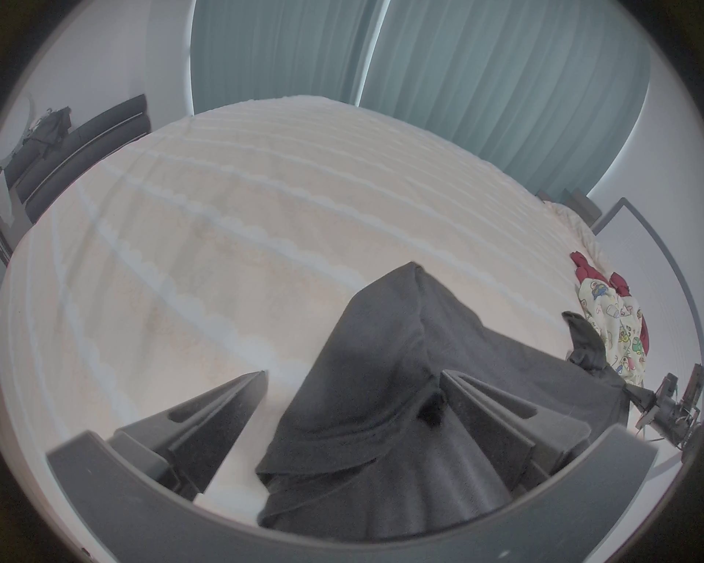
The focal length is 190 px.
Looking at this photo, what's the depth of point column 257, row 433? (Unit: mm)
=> That's 73 millimeters.
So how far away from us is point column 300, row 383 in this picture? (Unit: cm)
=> Approximately 9 centimeters.
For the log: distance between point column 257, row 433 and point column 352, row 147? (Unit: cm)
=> roughly 40 centimeters
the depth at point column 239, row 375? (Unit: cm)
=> The camera is 9 centimeters from point column 239, row 375.
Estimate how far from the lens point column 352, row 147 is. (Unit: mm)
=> It's roughly 309 millimeters from the lens.
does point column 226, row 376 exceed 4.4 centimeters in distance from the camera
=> yes
